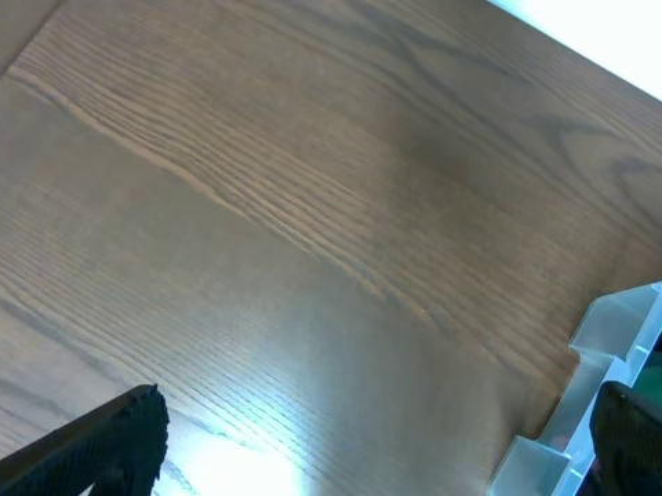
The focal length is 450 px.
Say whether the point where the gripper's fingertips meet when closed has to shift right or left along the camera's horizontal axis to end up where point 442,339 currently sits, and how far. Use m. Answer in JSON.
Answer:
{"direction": "right", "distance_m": 0.104}

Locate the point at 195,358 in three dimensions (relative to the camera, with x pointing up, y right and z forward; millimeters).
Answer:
(-107, -130, 443)

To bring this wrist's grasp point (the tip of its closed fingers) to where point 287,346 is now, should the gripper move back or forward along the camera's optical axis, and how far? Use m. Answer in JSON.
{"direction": "forward", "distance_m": 0.348}

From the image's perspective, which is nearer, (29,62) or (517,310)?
(517,310)

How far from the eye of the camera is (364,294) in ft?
1.472

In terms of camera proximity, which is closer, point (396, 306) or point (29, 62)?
point (396, 306)

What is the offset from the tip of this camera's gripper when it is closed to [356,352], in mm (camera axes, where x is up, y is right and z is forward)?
(-68, 18, 346)

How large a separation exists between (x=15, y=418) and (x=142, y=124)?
305mm

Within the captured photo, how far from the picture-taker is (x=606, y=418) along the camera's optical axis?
8.0cm

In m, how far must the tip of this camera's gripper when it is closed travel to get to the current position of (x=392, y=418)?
0.364

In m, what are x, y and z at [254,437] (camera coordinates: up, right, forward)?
(-0.180, -0.072, 0.431)

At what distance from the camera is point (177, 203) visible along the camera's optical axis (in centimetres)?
46.6

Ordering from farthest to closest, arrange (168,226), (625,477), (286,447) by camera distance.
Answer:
1. (168,226)
2. (286,447)
3. (625,477)

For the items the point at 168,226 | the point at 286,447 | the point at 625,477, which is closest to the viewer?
the point at 625,477

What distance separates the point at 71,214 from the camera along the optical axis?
1.529 feet

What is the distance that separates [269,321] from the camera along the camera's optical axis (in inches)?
17.58

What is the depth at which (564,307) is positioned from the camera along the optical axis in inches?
17.46

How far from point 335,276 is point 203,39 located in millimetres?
294

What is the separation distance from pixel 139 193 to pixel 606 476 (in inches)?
18.46

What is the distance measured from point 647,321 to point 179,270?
410mm

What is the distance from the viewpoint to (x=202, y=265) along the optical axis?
456mm

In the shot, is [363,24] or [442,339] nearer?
[442,339]

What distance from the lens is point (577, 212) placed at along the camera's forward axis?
1.502 ft

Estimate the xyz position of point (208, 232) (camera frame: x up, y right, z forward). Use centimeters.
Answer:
(1.6, -12.1, 46.1)

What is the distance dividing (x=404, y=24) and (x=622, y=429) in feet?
1.663

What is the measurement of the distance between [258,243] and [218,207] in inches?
2.17

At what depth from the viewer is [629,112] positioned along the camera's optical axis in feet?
1.555
